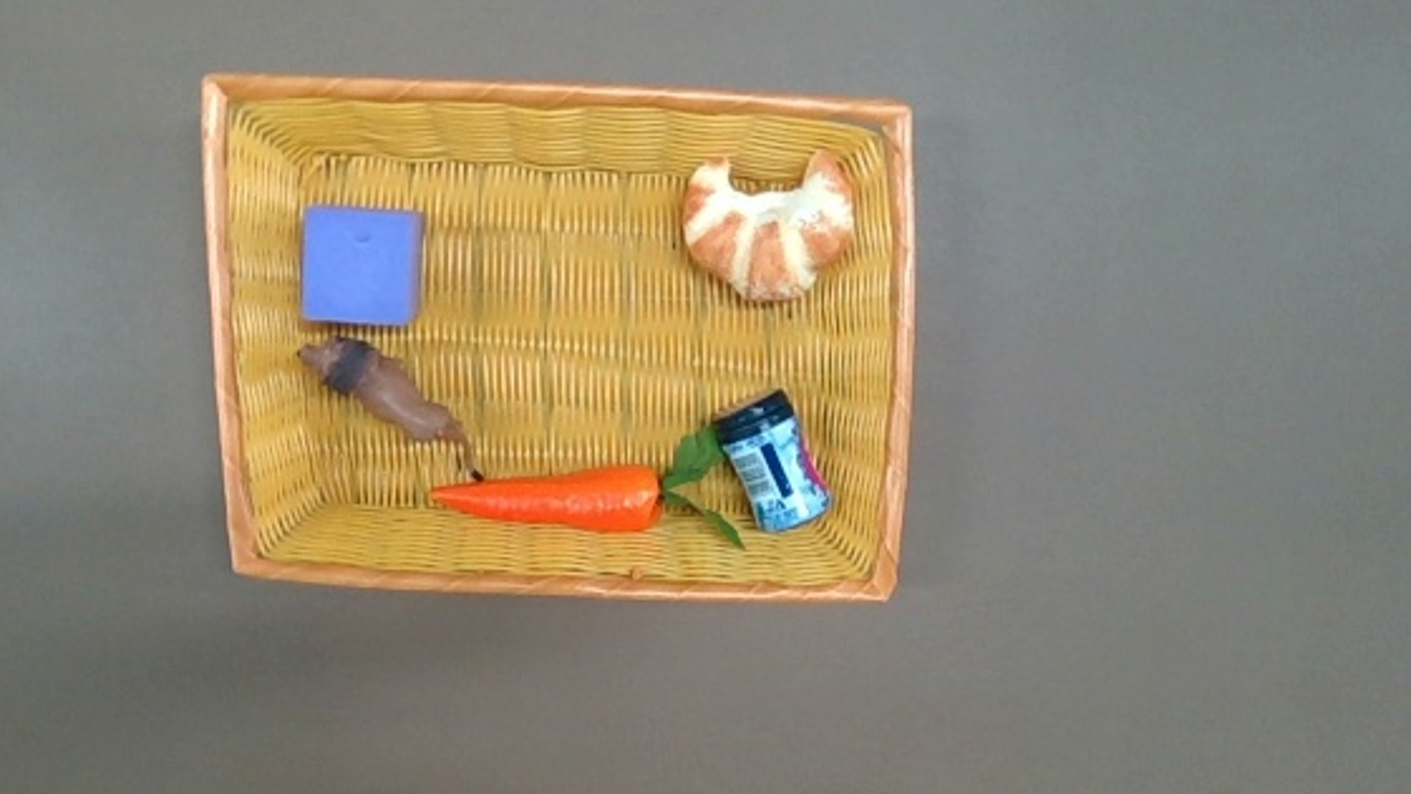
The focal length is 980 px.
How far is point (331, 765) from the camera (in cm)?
65.4
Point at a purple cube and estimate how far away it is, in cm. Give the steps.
Location: (361, 255)
Edges: (302, 264), (418, 268)
Size in the image = sqrt((418 - 302)^2 + (268 - 264)^2) = 116 px
Real size ≈ 6.4 cm
Distance = focal length * real size / size in the image = 980 * 6.4 / 116 = 54.1 cm
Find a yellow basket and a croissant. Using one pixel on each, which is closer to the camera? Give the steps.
Yellow basket: at (568, 333), depth ≈ 61.7 cm
Croissant: at (764, 243), depth ≈ 55.9 cm
Compare the depths: 55.9 < 61.7
Answer: croissant
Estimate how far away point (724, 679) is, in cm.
64.8
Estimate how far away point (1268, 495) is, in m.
0.633
